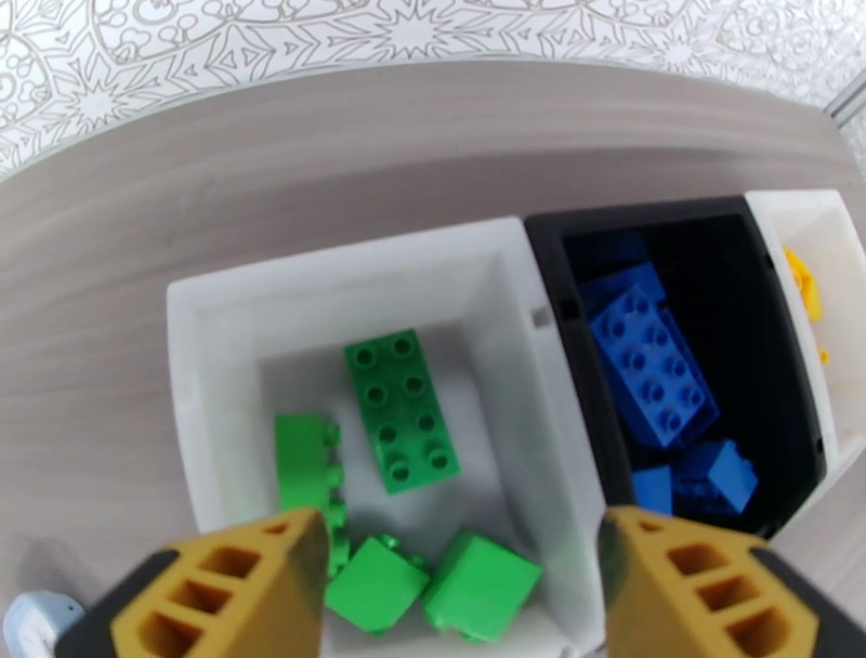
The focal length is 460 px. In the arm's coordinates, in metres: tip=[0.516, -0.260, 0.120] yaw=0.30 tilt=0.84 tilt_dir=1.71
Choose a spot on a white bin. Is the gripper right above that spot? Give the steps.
White bin: at (260, 334)
Where the gripper would land: (415, 504)
Offset right in the picture ≈ -0.066 m
Offset up in the picture ≈ 0.062 m
Picture right, in the arm's axes = (cos(yaw), sin(yaw)) = (cos(0.30), sin(0.30)) = (0.955, 0.296)
Picture up, in the arm's axes = (-sin(yaw), cos(yaw)) = (-0.296, 0.955)
Move = offset right × picture right + offset up × picture up = -0.066 × (0.955, 0.296) + 0.062 × (-0.296, 0.955) = (-0.081, 0.040) m
Goal = tip + move = (0.516, -0.260) + (-0.081, 0.040) = (0.435, -0.220) m
Distance to move = √((-0.081)² + 0.040²) = 0.090 m
Lined up (within 0.02 m)? 0.090 ≥ 0.02, so no
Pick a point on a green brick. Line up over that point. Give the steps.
Green brick: at (404, 423)
Where the gripper would land: (415, 504)
Offset right in the picture ≈ -0.007 m
Offset up in the picture ≈ 0.035 m
Picture right, in the arm's axes = (cos(yaw), sin(yaw)) = (cos(0.30), sin(0.30)) = (0.955, 0.296)
Picture up, in the arm's axes = (-sin(yaw), cos(yaw)) = (-0.296, 0.955)
Move = offset right × picture right + offset up × picture up = -0.007 × (0.955, 0.296) + 0.035 × (-0.296, 0.955) = (-0.017, 0.031) m
Goal = tip + move = (0.516, -0.260) + (-0.017, 0.031) = (0.499, -0.229) m
Distance to move = √((-0.017)² + 0.031²) = 0.035 m
Lined up to begin with (within 0.02 m)? 0.035 ≥ 0.02, so no
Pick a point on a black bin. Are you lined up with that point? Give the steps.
Black bin: at (705, 248)
Where the gripper would land: (415, 504)
Offset right in the picture ≈ 0.131 m
Offset up in the picture ≈ 0.111 m
Picture right, in the arm's axes = (cos(yaw), sin(yaw)) = (cos(0.30), sin(0.30)) = (0.955, 0.296)
Picture up, in the arm's axes = (-sin(yaw), cos(yaw)) = (-0.296, 0.955)
Move = offset right × picture right + offset up × picture up = 0.131 × (0.955, 0.296) + 0.111 × (-0.296, 0.955) = (0.092, 0.145) m
Goal = tip + move = (0.516, -0.260) + (0.092, 0.145) = (0.608, -0.115) m
Distance to move = √(0.092² + 0.145²) = 0.172 m
Lined up (within 0.02 m)? 0.172 ≥ 0.02, so no
